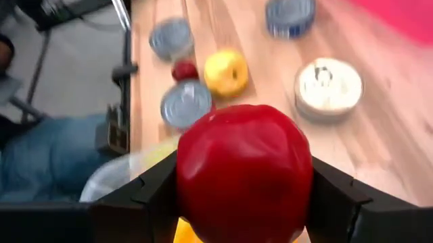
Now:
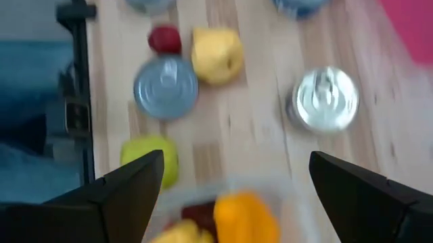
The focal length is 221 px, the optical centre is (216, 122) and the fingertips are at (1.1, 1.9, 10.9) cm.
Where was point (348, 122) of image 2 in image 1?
[358, 100]
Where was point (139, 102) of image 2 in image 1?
[165, 120]
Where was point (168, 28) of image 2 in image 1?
[186, 64]
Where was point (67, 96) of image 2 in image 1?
[111, 120]
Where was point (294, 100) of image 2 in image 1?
[299, 93]
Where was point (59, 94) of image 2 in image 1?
[106, 120]
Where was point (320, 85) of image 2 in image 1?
[319, 75]
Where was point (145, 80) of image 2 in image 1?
[169, 102]
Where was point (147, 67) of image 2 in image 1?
[171, 92]
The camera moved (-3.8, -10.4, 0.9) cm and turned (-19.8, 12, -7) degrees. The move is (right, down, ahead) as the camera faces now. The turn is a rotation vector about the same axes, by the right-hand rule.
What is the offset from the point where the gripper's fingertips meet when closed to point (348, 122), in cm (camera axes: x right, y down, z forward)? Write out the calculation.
Match in image 1: (358, 100)
Lens distortion: small
With the camera's turn undone = (358, 100) rotated by (19.8, -12, 7) degrees = (314, 39)
Parallax in y = 39 - 122 = -83 px
Pixels from centre = 39 - 122 = -83 px
Depth = (focal length * move down - pixels from centre * move ahead) / parallax = (221 * (-10.4) - (-83) * 0.9) / (-83) = (-2298.4 - (-74.7)) / (-83) = -2223.7 / (-83) = 26.8 cm
Right of the camera = (x - centre x) * depth / focal length = (348 - 216) * 26.8 / 221 = 16.0 cm
Down from the camera = (y - centre y) * depth / focal length = (122 - 122) * 26.8 / 221 = 0.0 cm
From the fingertips = (right, down, depth) - fingertips = (16.0, 0.0, 26.8) - (1.1, 1.9, 10.9) = (14.9, -1.9, 15.9) cm
Would the fingertips close on that exact spot? no
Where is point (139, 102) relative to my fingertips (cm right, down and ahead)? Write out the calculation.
Match in image 1: (165, 120)
Lens distortion: small
With the camera's turn undone = (165, 120) rotated by (19.8, -12, 7) degrees = (112, 26)
Parallax in y = 26 - 102 = -76 px
Pixels from centre = 26 - 122 = -96 px
Depth = (focal length * move down - pixels from centre * move ahead) / parallax = (221 * (-10.4) - (-96) * 0.9) / (-76) = (-2298.4 - (-86.4)) / (-76) = -2212 / (-76) = 29.1 cm
Right of the camera: about -10.3 cm
Down from the camera: about -2.5 cm
From the fingertips = (right, down, depth) - fingertips = (-10.3, -2.5, 29.1) - (1.1, 1.9, 10.9) = (-11.4, -4.4, 18.2) cm
Would the fingertips close on that exact spot? no
